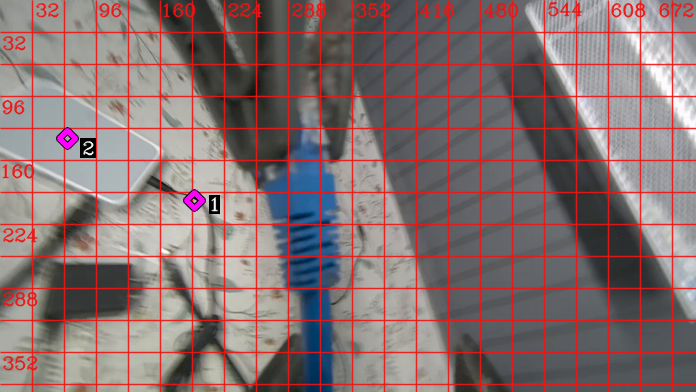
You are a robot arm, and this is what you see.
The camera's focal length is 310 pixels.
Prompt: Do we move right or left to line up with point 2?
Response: left

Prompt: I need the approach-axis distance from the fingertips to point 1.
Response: 23.2 centimeters

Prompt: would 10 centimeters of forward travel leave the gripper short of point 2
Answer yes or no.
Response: yes

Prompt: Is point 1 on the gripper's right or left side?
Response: left

